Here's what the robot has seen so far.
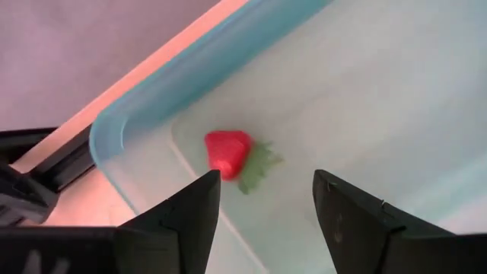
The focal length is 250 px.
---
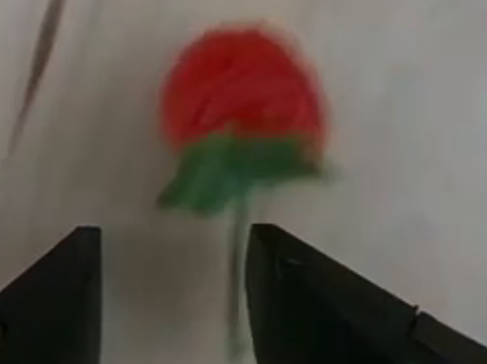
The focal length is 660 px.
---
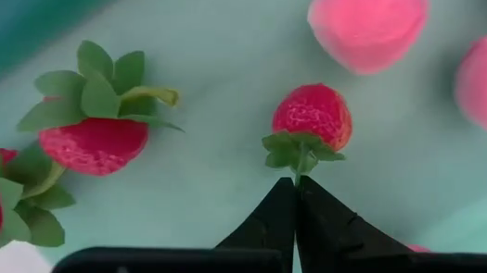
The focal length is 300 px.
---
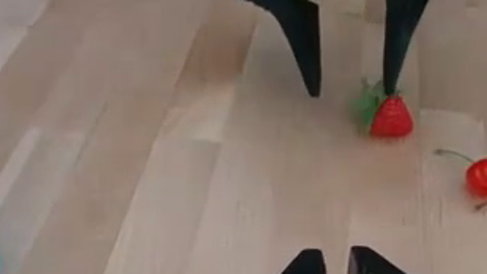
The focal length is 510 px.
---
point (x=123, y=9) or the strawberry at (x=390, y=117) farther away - point (x=123, y=9)
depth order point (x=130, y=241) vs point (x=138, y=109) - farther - point (x=138, y=109)
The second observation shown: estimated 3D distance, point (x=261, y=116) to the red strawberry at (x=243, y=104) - 0.3 centimetres
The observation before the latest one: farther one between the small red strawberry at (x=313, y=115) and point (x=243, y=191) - point (x=243, y=191)
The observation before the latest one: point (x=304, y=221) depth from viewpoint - 8.1 centimetres
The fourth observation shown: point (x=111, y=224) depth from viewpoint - 32.5 centimetres
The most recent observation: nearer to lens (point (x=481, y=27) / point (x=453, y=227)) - point (x=453, y=227)
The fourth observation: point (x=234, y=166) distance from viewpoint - 35.4 centimetres
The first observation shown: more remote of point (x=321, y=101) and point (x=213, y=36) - point (x=321, y=101)
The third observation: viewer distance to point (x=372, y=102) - 11.2 centimetres
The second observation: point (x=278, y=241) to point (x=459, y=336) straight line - 3.2 centimetres
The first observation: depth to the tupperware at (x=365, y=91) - 16.4 centimetres
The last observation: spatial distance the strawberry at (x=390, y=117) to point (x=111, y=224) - 19.8 centimetres
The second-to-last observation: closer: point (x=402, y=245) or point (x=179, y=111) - point (x=402, y=245)
